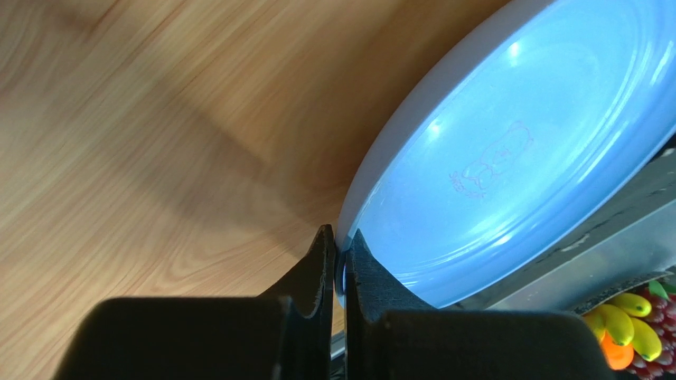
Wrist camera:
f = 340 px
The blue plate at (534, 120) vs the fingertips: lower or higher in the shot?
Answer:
higher
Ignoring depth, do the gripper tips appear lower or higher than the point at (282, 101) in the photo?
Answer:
lower
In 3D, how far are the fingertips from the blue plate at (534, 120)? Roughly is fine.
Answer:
around 11 centimeters
